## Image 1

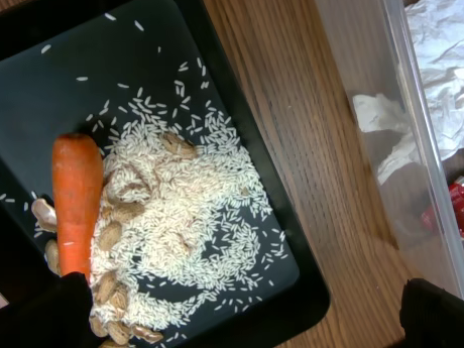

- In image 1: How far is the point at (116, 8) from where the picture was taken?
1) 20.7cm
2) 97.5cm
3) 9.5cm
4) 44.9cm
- 1) 20.7cm
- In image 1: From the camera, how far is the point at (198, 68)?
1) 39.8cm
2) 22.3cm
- 2) 22.3cm
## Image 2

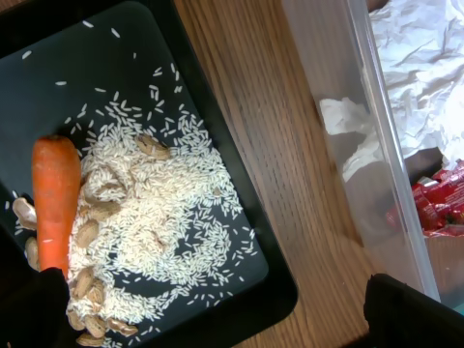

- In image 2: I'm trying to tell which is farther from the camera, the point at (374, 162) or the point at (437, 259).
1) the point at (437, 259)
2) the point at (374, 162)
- 1) the point at (437, 259)
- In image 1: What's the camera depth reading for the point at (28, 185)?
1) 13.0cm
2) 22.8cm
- 2) 22.8cm
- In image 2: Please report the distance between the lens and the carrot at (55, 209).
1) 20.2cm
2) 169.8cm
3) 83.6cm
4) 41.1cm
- 1) 20.2cm
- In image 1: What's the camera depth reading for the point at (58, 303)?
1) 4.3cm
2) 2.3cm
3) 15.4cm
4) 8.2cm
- 4) 8.2cm
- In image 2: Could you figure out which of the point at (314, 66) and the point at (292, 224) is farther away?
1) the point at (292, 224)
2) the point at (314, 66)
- 1) the point at (292, 224)
